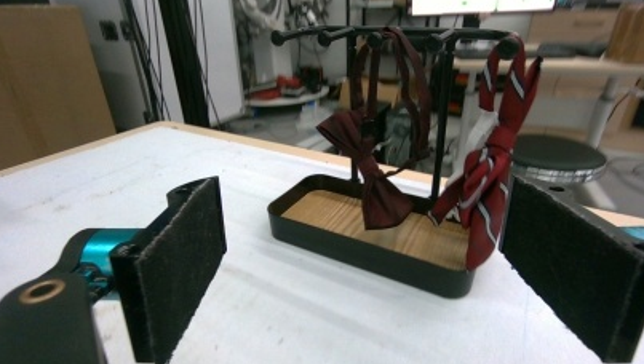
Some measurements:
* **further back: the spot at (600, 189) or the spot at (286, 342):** the spot at (600, 189)
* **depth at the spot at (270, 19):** 2.68 m
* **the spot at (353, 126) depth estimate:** 0.29 m
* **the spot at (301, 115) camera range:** 2.80 m
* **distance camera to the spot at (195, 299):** 0.08 m
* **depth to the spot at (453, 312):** 0.26 m
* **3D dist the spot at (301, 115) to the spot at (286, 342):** 2.64 m
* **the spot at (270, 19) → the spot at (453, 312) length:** 2.81 m
